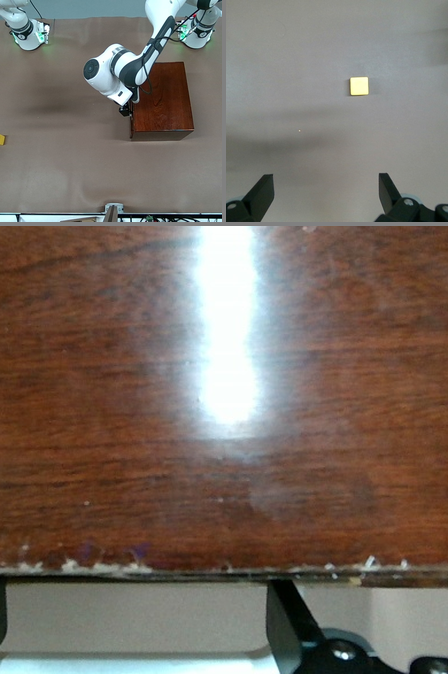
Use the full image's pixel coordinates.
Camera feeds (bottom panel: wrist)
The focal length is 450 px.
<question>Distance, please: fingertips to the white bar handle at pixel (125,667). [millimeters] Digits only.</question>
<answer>23</answer>
